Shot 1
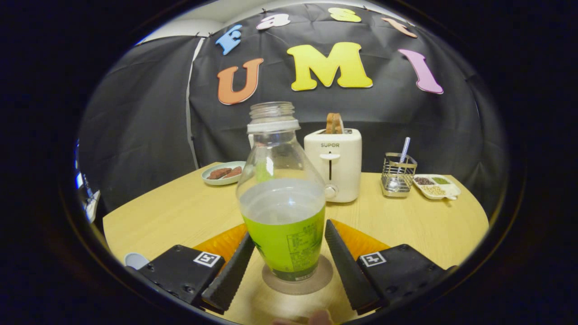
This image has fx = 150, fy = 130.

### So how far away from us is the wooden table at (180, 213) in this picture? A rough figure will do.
285mm

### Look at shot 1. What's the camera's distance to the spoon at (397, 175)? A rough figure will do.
306mm

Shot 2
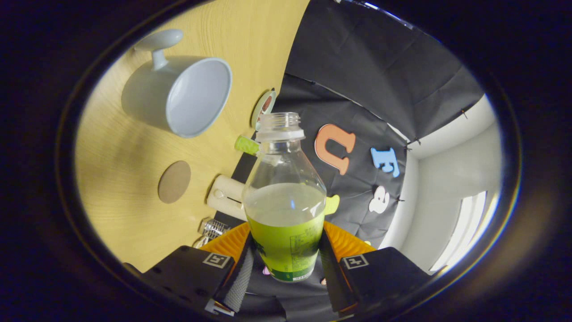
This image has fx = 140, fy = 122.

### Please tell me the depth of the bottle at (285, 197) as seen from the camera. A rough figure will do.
92mm

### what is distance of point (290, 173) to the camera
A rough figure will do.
98mm

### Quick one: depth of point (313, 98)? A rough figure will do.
856mm

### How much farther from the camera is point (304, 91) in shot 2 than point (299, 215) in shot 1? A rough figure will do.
751mm

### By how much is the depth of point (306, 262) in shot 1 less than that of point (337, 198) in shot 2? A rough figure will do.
735mm

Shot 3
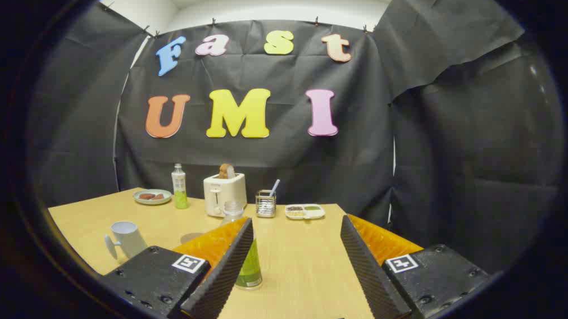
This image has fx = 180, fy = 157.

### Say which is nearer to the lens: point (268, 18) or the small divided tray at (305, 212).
the small divided tray at (305, 212)

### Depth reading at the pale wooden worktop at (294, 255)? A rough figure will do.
386mm

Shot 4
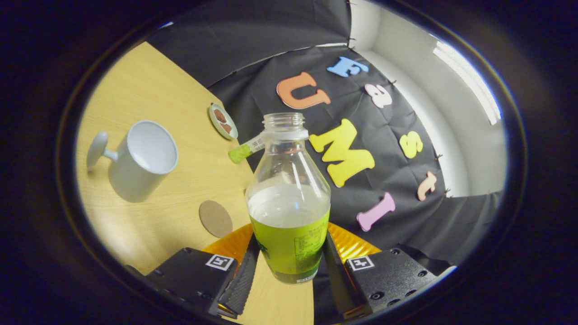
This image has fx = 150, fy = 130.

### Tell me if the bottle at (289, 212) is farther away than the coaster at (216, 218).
no

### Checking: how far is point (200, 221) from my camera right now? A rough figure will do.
230mm

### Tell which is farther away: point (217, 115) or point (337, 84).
point (337, 84)

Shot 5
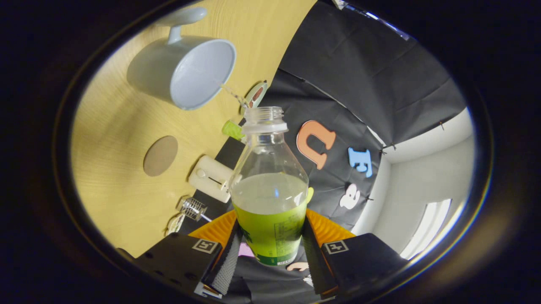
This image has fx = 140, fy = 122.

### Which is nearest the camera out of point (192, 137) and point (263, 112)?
point (263, 112)

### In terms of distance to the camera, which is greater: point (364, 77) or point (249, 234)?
point (364, 77)

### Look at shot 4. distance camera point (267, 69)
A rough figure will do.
761mm

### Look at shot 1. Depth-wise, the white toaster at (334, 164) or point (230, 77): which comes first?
the white toaster at (334, 164)

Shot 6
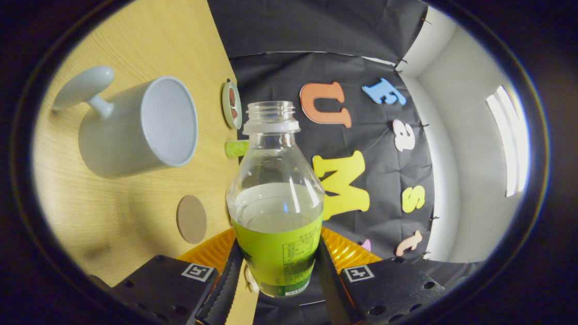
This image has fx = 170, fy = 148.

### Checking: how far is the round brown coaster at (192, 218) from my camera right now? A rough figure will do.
277mm

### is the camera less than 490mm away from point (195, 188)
yes

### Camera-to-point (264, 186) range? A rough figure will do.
91mm

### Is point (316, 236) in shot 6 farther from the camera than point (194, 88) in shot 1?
no

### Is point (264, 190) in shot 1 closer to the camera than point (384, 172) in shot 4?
yes

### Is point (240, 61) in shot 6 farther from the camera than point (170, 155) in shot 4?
yes

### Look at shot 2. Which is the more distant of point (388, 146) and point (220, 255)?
point (388, 146)

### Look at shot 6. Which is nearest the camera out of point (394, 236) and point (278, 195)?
point (278, 195)

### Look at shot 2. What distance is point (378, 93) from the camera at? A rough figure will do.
747mm

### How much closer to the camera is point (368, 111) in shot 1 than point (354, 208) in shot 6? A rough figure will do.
330mm

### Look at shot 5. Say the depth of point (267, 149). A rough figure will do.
101mm

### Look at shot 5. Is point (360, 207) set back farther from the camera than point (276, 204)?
yes

